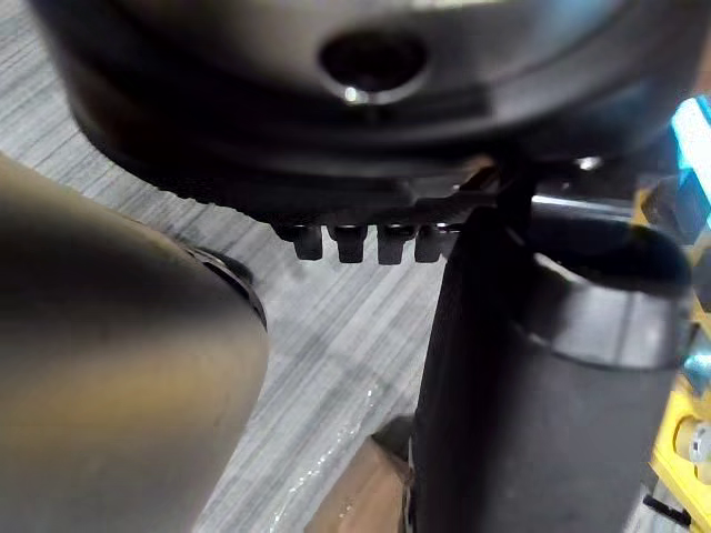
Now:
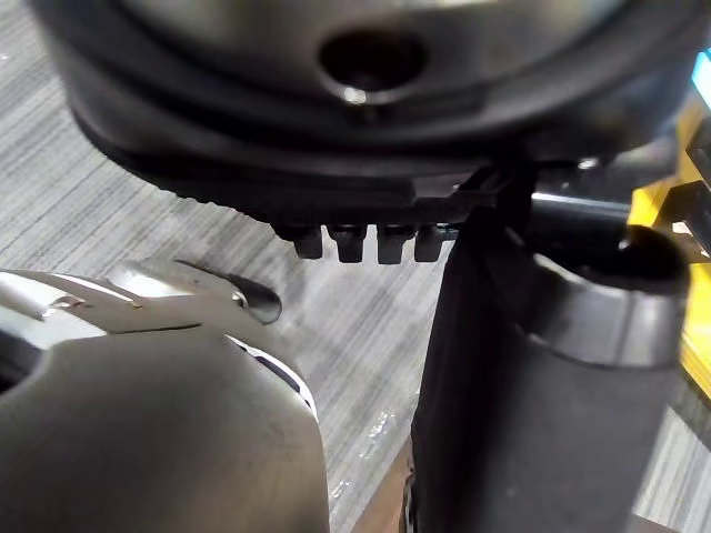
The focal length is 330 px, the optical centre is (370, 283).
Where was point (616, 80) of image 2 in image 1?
on the gripper
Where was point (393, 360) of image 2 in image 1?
[321, 412]
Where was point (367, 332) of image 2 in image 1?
[292, 386]
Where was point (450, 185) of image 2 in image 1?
on the gripper
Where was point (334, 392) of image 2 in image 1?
[256, 449]
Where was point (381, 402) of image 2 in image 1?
[306, 454]
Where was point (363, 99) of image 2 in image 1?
moved
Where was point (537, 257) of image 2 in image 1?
on the gripper
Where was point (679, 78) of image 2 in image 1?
on the gripper
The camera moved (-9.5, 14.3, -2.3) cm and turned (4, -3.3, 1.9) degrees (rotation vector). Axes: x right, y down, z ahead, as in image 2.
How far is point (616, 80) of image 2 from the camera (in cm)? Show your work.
Match in image 1: it moves with the camera, so can't triangulate
Depth ≈ 4.1 cm
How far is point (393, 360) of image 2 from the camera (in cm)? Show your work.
Match in image 1: (321, 412)
Lens distortion: small
With the camera's turn undone = (321, 412) rotated by (-4, 3.3, -1.9) degrees = (344, 440)
Disparity in y = 440 - 360 = 80 px
Pixels from centre = 440 - 283 = 157 px
Depth = (focal length · move down - pixels from centre · move ahead) / disparity = (330 · 14.3 - 157 · (-2.3)) / 80 = (4719 - (-361.1)) / 80 = 5080.1 / 80 = 63.5 cm
